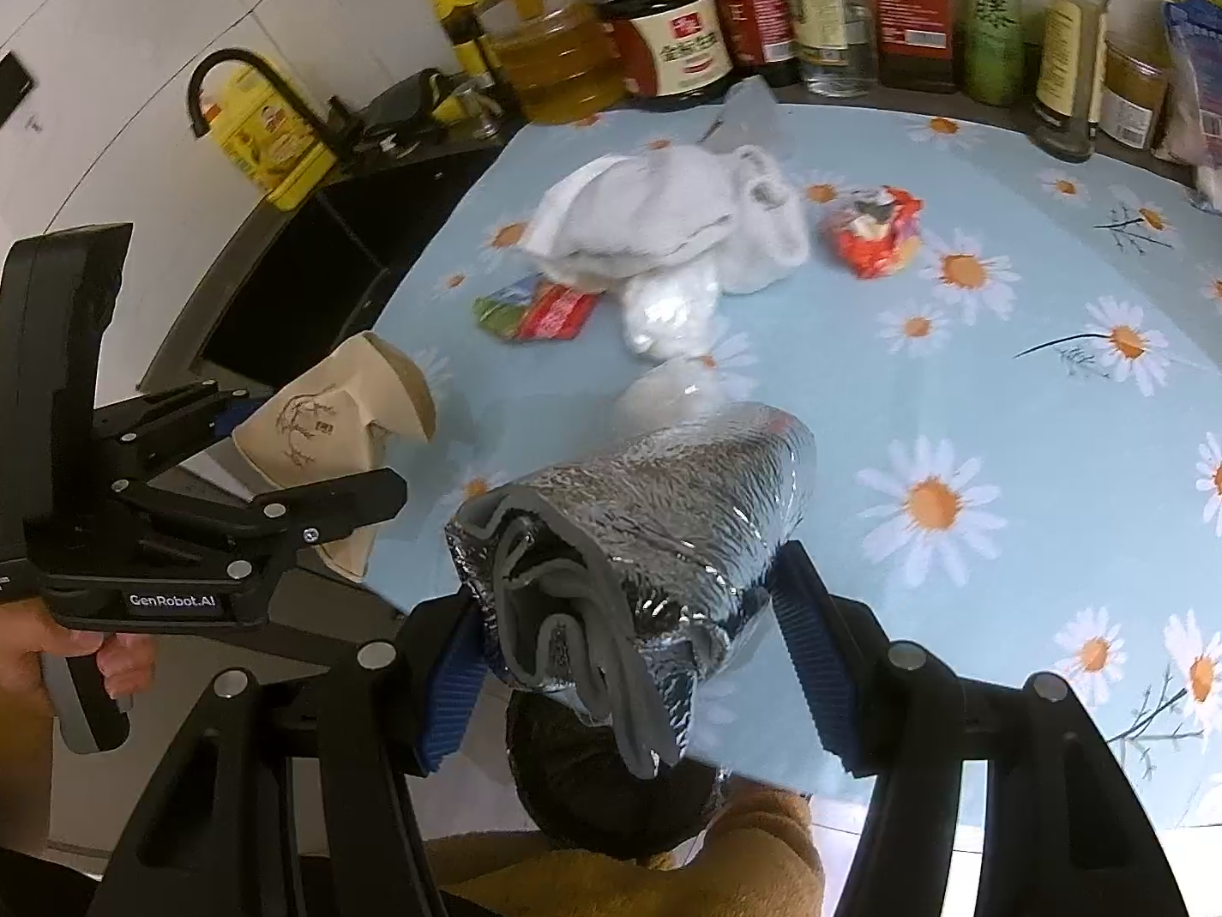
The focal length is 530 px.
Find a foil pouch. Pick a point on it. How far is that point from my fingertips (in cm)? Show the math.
Where the fingertips would meet: at (642, 570), depth ≈ 12.9 cm
Foil pouch: at (617, 570), depth ≈ 8.9 cm
Forward = object depth − fingertip depth = 8.9 − 12.9 = -4.0 cm
Right of the fingertips ≈ -0.5 cm
Down from the fingertips ≈ -1.1 cm
Total distance = √(forward² + right² + down²) = √((-4.0)² + (-0.5)² + (-1.1)²) = 4.2 cm
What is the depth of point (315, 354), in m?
0.685
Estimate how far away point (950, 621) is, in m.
0.169
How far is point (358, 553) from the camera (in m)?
0.175
